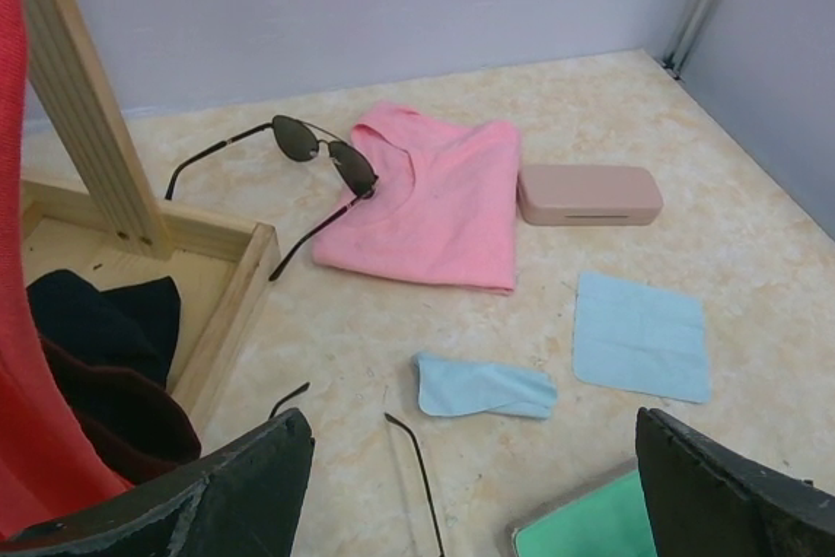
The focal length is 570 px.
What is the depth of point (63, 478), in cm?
18.1
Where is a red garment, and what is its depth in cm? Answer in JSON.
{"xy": [50, 470], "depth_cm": 17.5}
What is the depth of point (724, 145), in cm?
77.6
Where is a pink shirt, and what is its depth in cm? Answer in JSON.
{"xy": [436, 225], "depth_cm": 57.5}
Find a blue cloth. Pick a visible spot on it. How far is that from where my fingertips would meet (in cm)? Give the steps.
Where the fingertips would meet: pixel (474, 424), depth ≈ 14.9 cm
Blue cloth: pixel (640, 334), depth ≈ 57.2 cm
Ahead = object depth − fingertip depth = 57.2 − 14.9 = 42.3 cm
Right of the fingertips ≈ 16.9 cm
Down from the fingertips ≈ -3.5 cm
Straight-line distance = √(ahead² + right² + down²) = √(42.3² + 16.9² + (-3.5)²) = 45.7 cm
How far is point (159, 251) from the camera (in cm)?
51.0
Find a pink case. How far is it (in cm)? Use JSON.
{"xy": [558, 196], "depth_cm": 62.1}
